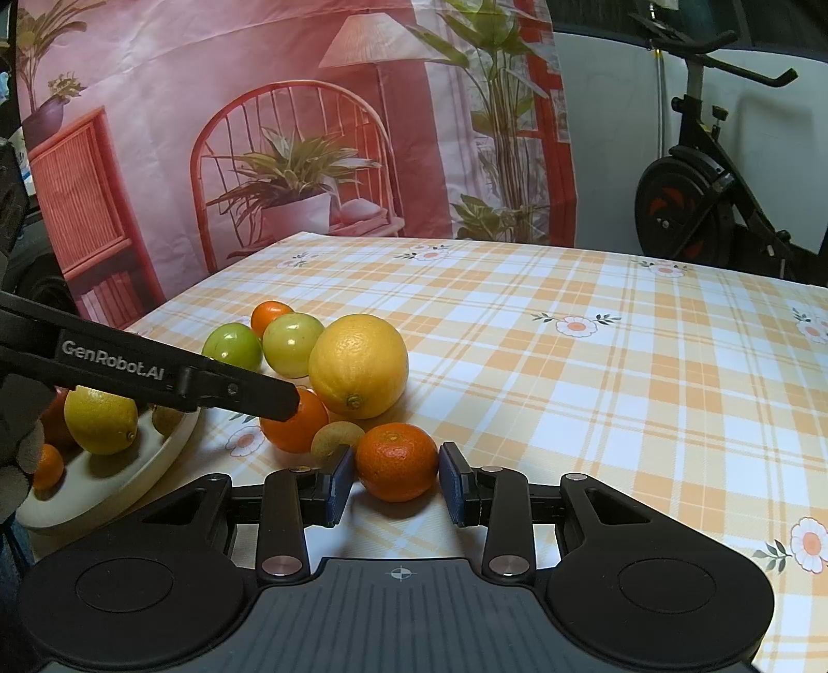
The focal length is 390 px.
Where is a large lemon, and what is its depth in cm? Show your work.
Position in the image: (357, 367)
Edges: (308, 366), (408, 366)
Size in the image = 408 − 308 = 100 px
Real size ≈ 5.3 cm
Distance from the camera = focal length × real size / size in the image = 390 × 5.3 / 100 = 20.7 cm
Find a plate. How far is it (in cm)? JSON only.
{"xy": [99, 487], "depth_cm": 19.3}
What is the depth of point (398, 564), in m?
0.060
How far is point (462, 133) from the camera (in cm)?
73.5
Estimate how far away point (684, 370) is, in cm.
19.1
